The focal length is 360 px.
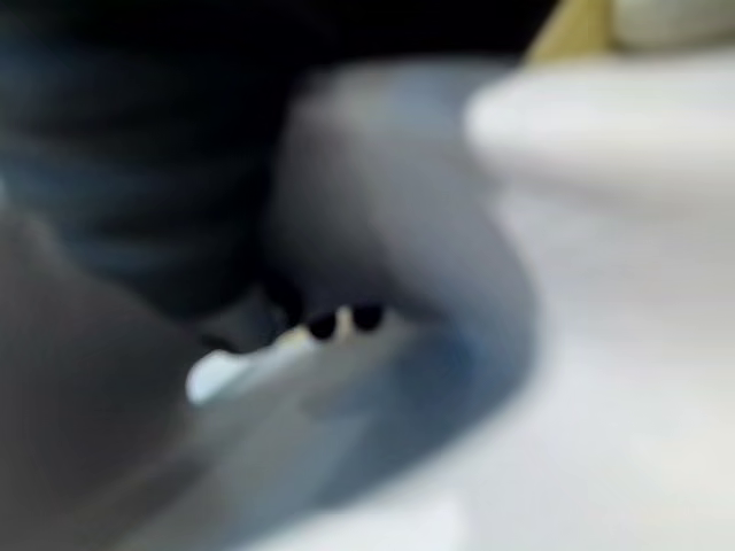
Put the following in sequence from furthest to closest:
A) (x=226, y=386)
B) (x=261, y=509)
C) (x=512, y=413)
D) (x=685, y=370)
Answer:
(x=226, y=386)
(x=261, y=509)
(x=512, y=413)
(x=685, y=370)

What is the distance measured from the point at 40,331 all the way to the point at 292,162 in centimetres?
8.1

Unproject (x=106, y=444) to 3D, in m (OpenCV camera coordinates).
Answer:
(-0.077, 0.048, 0.115)

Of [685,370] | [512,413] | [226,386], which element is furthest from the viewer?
[226,386]

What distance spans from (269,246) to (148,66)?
0.042 m

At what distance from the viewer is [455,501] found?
0.247 feet

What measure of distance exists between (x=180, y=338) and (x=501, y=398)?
93 millimetres

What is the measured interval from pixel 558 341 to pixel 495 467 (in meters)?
0.030

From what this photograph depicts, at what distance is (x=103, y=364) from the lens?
0.353 feet

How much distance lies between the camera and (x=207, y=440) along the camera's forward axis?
12.6 cm

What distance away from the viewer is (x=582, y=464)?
74mm

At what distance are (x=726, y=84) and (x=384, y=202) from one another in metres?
0.051

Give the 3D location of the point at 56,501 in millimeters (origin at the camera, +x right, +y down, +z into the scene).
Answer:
(-92, 65, 113)

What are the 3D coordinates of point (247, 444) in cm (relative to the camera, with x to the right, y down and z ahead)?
(-3.4, 5.1, 12.1)

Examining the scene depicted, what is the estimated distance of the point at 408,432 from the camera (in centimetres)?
9.2

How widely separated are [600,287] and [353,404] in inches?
2.89

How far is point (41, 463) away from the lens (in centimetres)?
10.8

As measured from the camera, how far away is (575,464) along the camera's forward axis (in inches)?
2.95

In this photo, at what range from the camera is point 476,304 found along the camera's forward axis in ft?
0.261

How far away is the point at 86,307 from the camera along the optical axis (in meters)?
0.098

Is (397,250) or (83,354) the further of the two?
(83,354)

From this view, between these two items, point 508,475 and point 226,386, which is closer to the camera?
point 508,475

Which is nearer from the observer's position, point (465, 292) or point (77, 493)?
point (465, 292)
